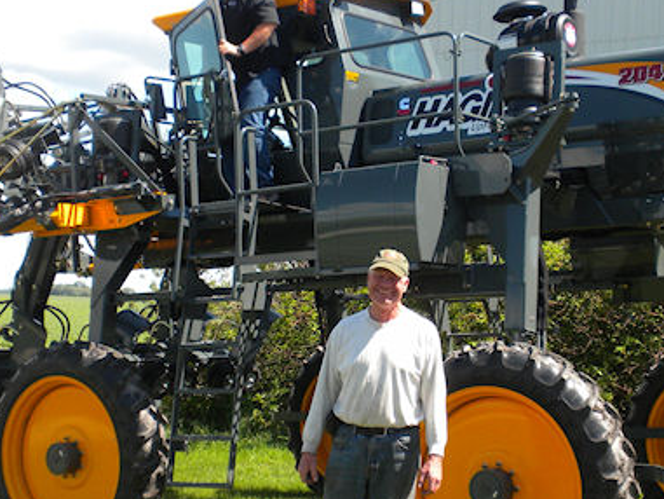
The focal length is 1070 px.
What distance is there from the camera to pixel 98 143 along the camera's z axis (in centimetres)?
797

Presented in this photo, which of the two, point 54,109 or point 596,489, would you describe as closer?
point 596,489

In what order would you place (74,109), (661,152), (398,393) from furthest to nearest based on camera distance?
(74,109)
(661,152)
(398,393)

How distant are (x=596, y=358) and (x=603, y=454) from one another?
6.00 meters

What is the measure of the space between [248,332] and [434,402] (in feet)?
8.08

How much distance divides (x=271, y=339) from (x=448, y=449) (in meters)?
7.52

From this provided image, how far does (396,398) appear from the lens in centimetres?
484

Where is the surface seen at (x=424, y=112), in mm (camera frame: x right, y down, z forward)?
(604, -889, 6988)

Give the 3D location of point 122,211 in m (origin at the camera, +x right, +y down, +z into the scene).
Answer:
(-1.42, -0.25, 7.45)

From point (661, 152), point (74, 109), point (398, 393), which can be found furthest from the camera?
point (74, 109)

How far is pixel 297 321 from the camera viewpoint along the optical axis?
42.2 feet

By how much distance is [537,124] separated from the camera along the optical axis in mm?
5911

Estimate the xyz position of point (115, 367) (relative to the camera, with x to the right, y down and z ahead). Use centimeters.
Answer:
(-138, 75, 692)

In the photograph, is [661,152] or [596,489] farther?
[661,152]

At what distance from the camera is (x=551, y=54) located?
6009mm

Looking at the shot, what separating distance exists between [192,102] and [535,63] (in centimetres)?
289

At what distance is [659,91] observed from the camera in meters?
6.35

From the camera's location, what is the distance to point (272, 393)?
13.0m

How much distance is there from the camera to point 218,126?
7.38 metres

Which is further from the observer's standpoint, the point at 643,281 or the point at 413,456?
the point at 643,281

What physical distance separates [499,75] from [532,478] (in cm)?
232

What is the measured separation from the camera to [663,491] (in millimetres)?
7652

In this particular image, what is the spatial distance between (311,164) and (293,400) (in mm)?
2420
